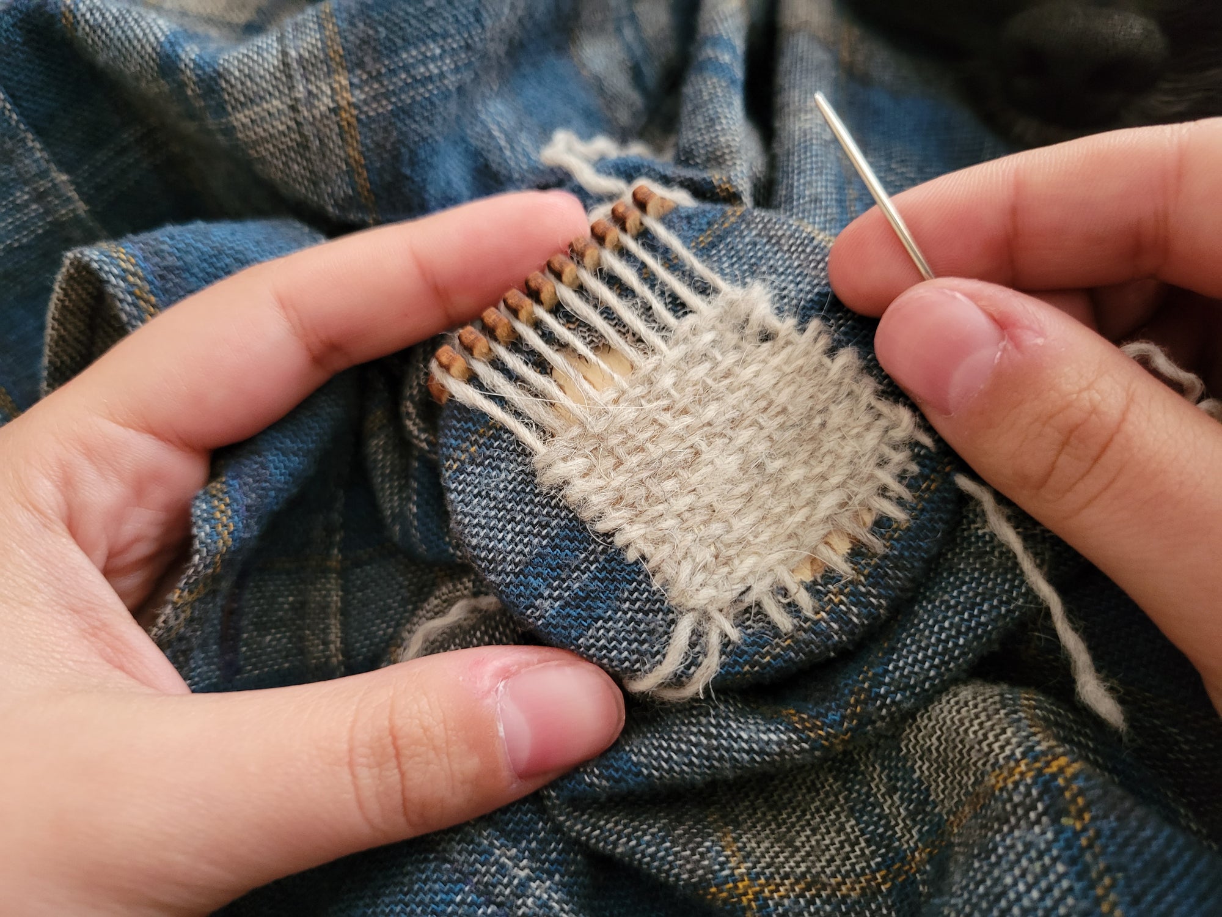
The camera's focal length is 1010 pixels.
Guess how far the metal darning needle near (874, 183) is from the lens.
Approximately 124mm.

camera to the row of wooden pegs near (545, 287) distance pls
I'd estimate 128mm.

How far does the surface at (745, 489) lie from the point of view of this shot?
That's 118mm.

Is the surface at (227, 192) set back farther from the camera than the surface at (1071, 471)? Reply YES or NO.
YES

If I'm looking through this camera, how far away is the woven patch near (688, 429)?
Its depth is about 119mm.

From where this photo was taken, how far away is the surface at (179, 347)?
About 128mm.

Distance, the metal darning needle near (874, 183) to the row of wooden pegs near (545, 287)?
Just about 43mm.

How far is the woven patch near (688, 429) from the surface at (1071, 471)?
My estimate is 42mm.

